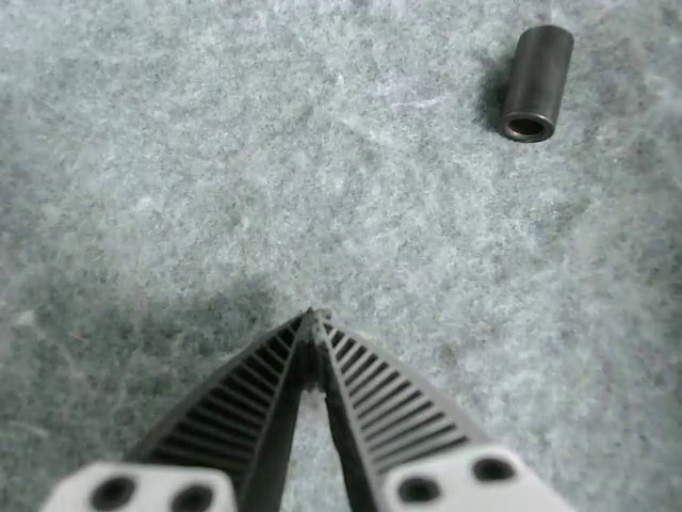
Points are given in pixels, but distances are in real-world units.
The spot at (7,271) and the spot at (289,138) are 100 mm apart.
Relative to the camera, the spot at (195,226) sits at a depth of 156 mm.
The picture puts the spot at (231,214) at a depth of 157 mm.
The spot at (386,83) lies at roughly 166 mm from the camera.
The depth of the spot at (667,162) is 158 mm.
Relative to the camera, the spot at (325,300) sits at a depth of 151 mm.
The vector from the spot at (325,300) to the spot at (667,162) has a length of 121 mm.
